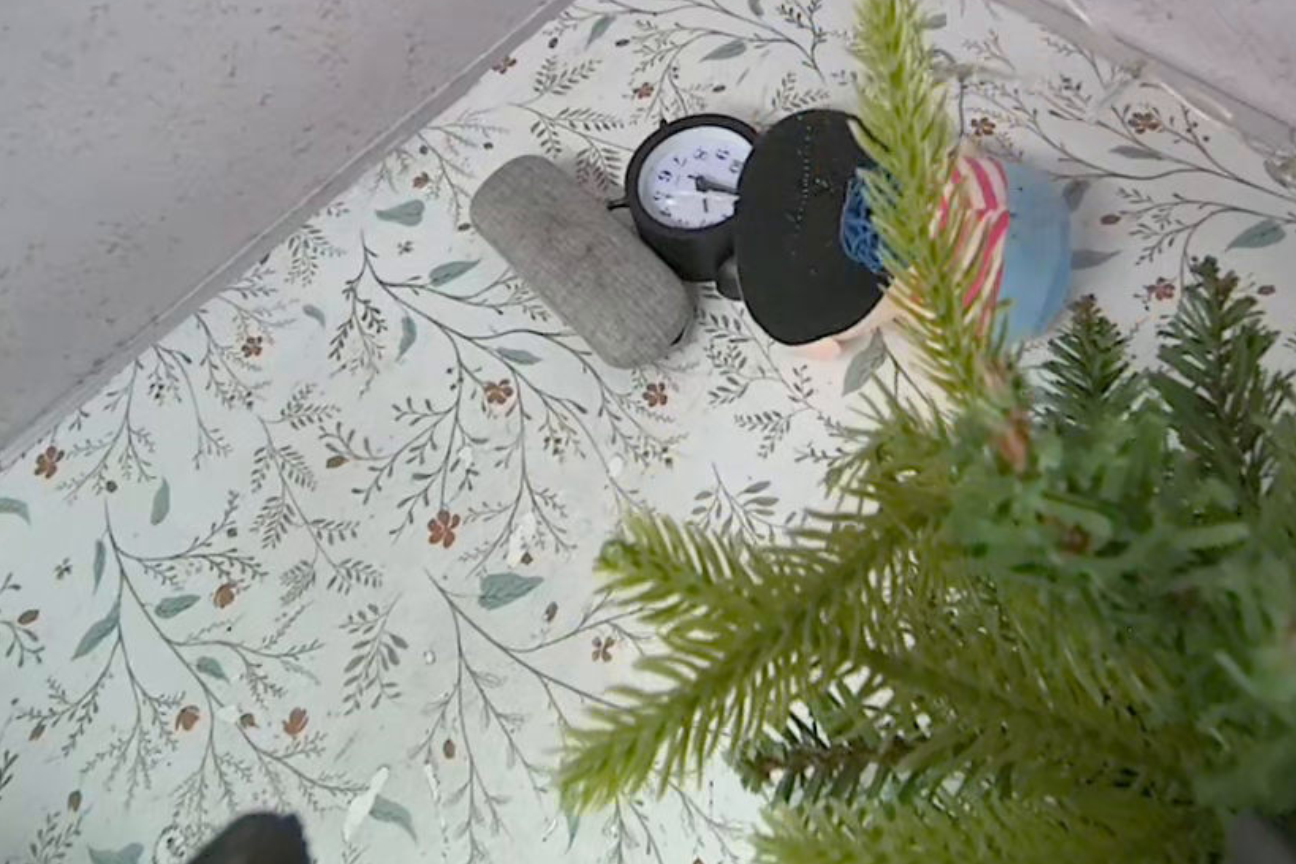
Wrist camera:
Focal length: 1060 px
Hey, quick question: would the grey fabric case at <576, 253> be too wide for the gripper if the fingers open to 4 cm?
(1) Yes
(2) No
1
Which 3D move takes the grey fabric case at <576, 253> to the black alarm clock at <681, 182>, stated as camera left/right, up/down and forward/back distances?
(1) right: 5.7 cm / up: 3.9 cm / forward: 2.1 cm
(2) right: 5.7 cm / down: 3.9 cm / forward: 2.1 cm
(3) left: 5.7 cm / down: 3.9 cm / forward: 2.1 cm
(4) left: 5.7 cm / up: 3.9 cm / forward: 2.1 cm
1
